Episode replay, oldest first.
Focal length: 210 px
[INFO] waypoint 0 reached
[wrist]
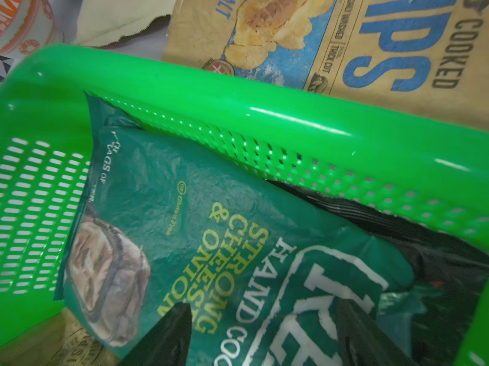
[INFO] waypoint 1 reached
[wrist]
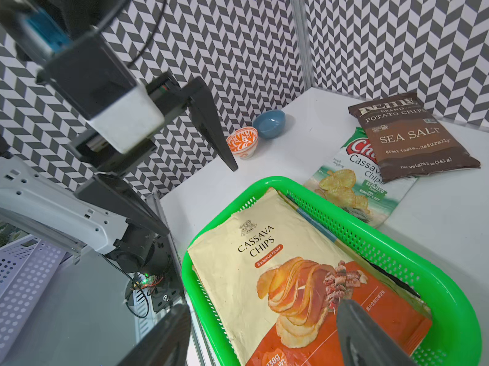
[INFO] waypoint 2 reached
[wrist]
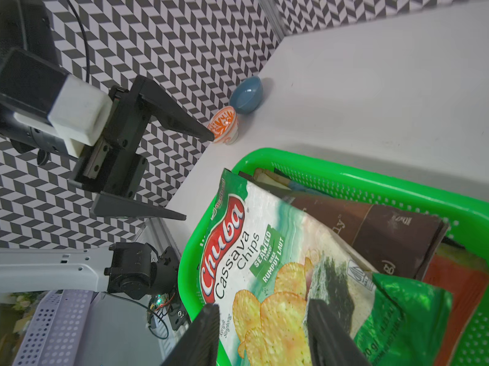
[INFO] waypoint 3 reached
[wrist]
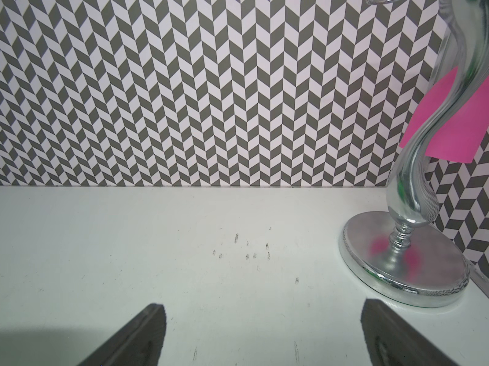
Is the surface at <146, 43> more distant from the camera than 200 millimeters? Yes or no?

yes

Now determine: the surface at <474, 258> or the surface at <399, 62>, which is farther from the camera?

surface at <399, 62>

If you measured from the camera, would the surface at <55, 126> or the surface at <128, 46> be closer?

surface at <128, 46>

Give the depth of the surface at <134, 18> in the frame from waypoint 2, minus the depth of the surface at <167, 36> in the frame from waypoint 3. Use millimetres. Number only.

149

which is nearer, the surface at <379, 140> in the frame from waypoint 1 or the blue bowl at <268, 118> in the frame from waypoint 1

surface at <379, 140> in the frame from waypoint 1

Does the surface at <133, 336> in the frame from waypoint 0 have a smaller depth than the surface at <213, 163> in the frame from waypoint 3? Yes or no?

yes

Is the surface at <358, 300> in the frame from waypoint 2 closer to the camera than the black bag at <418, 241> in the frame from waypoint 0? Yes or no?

no

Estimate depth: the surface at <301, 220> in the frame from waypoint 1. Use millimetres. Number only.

345

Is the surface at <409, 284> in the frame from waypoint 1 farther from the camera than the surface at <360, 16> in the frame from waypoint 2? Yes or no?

no

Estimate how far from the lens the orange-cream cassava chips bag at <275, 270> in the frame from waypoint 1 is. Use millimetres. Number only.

299

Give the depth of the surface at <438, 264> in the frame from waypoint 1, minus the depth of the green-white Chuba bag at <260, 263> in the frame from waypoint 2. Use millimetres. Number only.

95

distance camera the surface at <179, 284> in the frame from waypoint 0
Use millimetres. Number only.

117

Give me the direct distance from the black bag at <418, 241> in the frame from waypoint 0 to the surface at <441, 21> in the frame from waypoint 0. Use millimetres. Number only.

132

